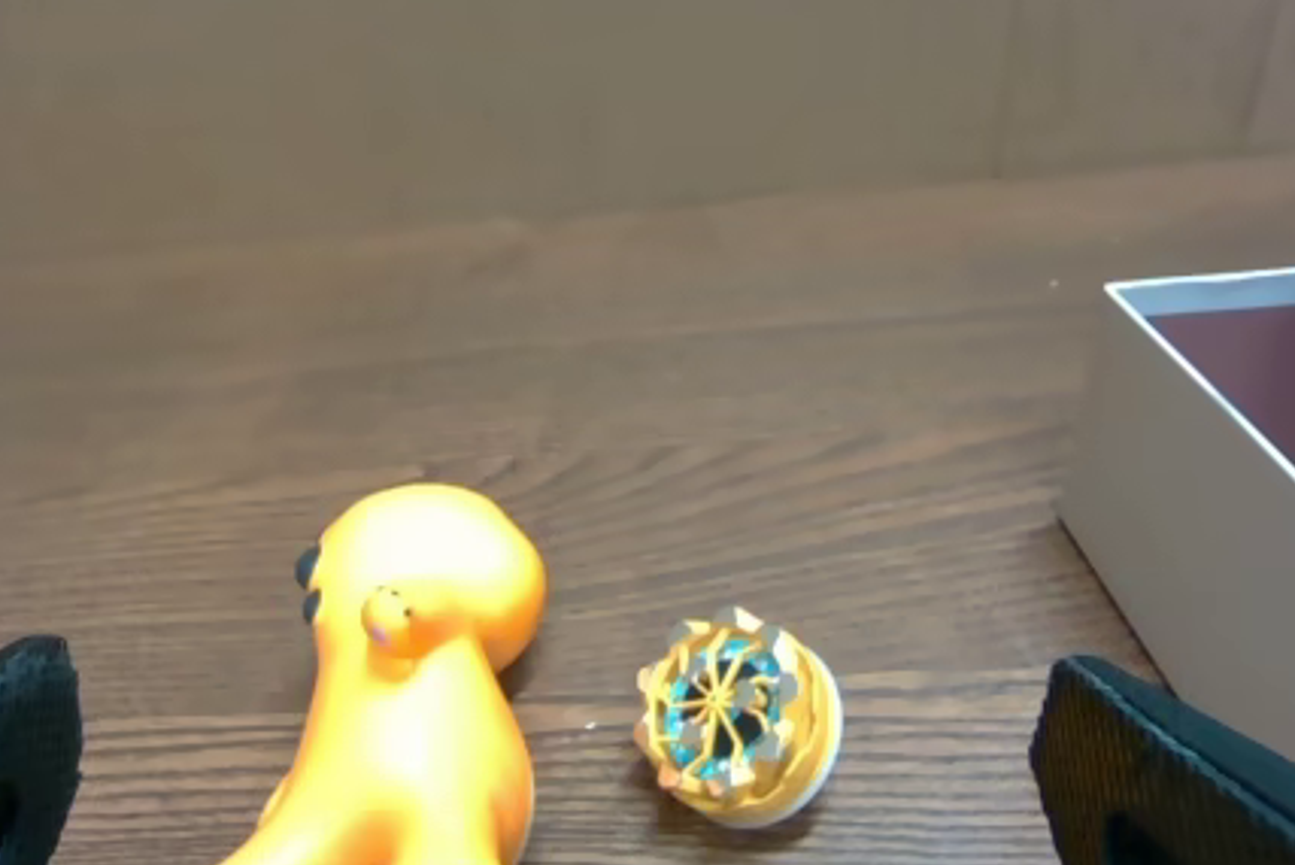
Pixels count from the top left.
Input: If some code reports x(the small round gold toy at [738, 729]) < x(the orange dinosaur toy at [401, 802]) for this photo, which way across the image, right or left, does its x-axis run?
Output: Left.
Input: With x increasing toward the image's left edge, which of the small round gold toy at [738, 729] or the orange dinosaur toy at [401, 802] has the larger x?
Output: The orange dinosaur toy.
